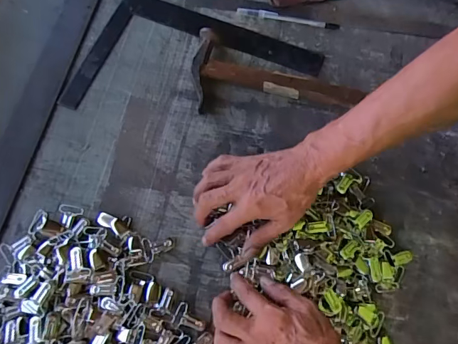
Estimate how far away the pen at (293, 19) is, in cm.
58.9
